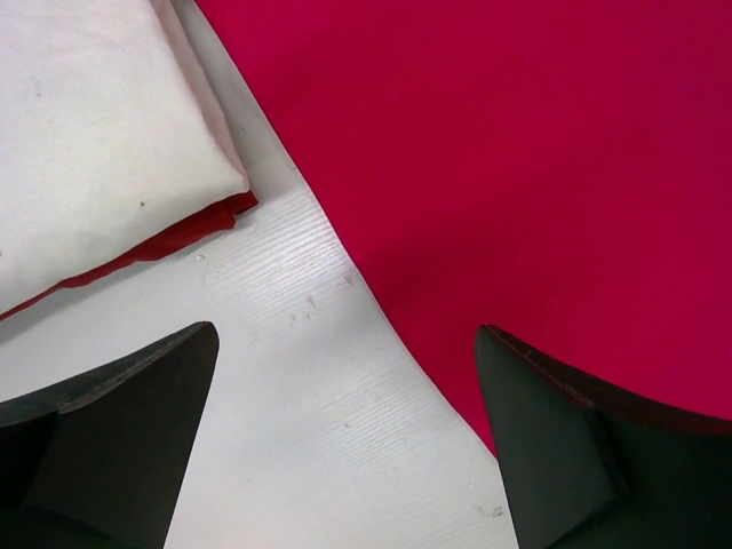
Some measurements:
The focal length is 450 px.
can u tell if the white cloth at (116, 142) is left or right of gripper left
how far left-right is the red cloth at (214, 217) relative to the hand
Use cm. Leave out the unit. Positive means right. -8.5
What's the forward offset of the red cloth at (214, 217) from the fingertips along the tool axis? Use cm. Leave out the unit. 12.1
